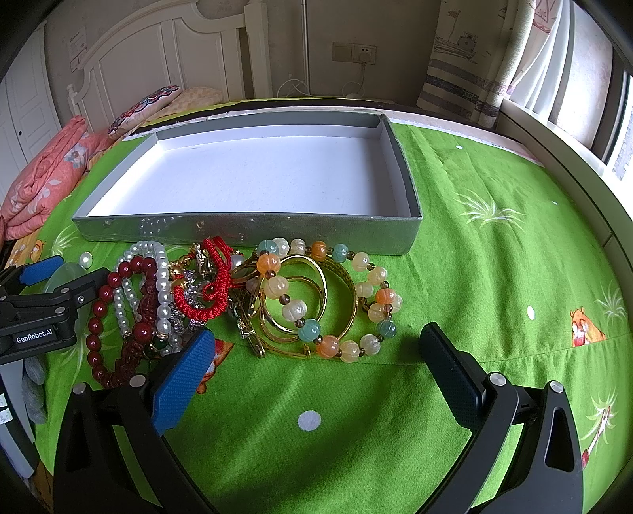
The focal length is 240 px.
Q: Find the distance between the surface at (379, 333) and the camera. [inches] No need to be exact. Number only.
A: 4
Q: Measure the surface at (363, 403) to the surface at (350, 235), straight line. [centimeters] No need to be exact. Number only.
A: 9
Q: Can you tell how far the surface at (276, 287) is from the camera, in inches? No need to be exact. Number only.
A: 4
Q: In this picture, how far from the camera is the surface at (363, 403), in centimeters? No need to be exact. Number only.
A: 9
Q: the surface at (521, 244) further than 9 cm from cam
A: Yep.
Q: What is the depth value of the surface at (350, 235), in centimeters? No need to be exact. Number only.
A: 13
